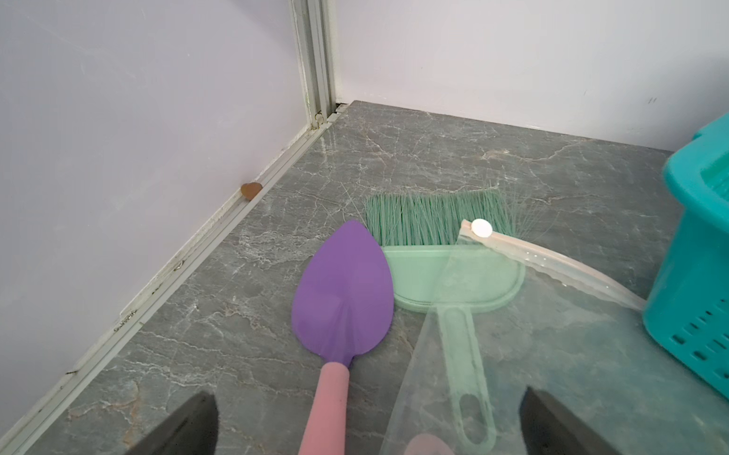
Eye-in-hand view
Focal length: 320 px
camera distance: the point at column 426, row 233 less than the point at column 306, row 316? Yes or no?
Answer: No.
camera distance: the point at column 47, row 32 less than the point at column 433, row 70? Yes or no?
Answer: Yes.
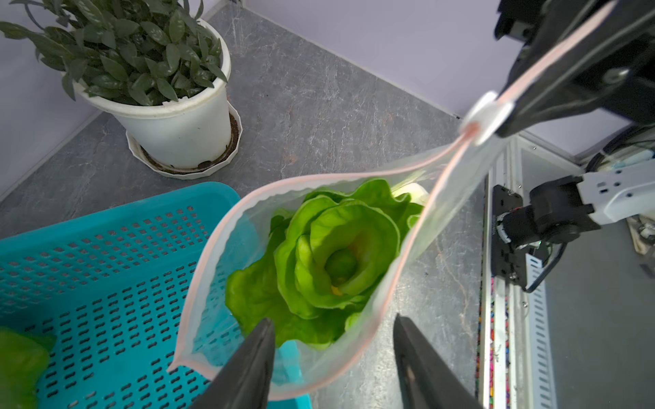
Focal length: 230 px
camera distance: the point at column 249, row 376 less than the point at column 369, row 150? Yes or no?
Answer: Yes.
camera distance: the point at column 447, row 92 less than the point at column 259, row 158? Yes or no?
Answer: No.
